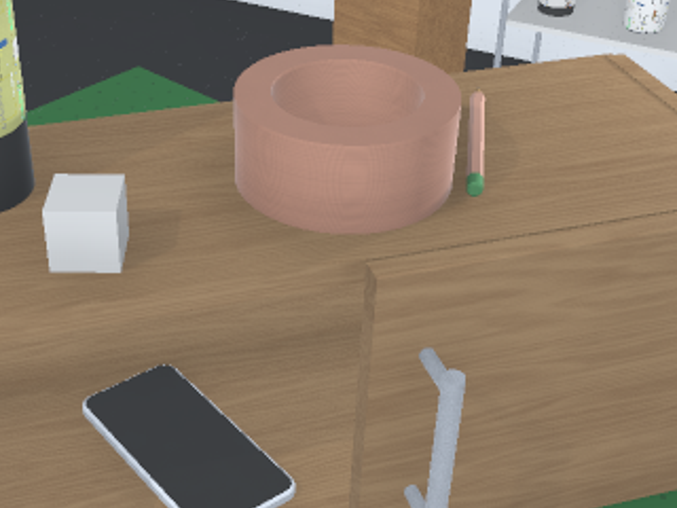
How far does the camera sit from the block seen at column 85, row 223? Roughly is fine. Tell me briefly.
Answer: About 490 mm from the camera.
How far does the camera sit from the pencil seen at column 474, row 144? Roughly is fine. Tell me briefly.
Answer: About 604 mm from the camera.
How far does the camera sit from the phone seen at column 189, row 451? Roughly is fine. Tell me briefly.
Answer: About 658 mm from the camera.
